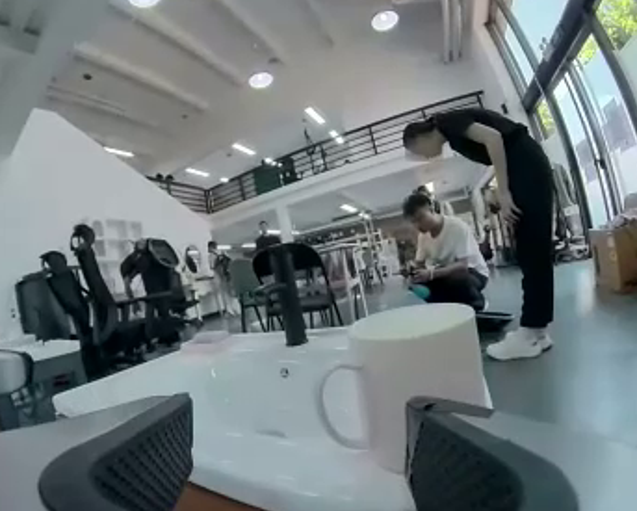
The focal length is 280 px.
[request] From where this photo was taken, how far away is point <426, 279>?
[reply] Around 1756 mm
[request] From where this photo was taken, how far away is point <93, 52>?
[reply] Around 3904 mm
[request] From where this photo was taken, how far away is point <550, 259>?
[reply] Around 1098 mm
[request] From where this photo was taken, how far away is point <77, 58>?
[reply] Around 3860 mm
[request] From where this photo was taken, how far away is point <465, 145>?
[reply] Around 1279 mm
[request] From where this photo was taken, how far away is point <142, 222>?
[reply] Around 3962 mm
